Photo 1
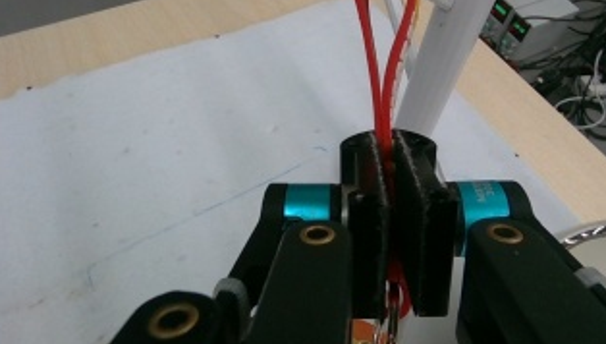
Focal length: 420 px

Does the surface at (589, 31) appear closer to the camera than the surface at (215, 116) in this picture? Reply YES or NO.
NO

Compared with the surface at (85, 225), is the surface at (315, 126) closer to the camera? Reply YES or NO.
NO

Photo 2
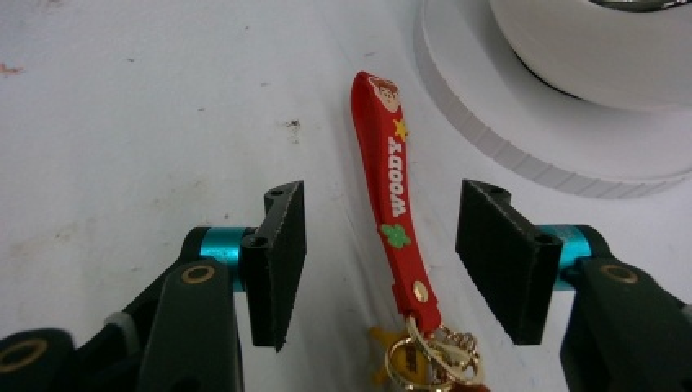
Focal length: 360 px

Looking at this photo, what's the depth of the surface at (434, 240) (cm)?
The depth is 14.5 cm.

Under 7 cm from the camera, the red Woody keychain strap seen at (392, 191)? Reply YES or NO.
NO

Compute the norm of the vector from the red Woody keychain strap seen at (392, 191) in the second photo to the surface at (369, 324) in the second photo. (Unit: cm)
It comes to 5.0 cm.

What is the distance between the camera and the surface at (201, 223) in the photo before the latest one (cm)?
I'd say 24.2 cm.

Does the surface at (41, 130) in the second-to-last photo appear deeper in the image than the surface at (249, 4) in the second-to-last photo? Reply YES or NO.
NO

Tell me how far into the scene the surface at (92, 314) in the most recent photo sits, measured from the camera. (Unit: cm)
It's roughly 12.6 cm from the lens.

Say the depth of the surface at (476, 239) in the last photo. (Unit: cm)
About 9.3 cm.

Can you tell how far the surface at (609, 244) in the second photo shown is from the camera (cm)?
15.1 cm.

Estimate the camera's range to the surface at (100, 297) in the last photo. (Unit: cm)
It's roughly 12.8 cm from the lens.

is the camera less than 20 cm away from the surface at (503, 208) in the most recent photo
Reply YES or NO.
YES

